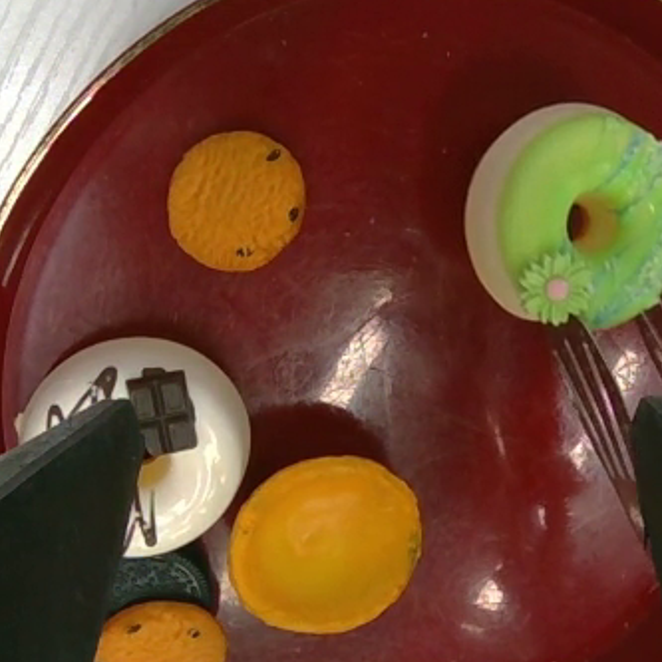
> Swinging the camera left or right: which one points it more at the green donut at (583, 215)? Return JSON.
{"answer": "right"}
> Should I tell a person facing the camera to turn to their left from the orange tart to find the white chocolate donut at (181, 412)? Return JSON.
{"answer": "no"}
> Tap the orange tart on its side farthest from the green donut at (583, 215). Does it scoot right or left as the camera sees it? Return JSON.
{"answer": "right"}
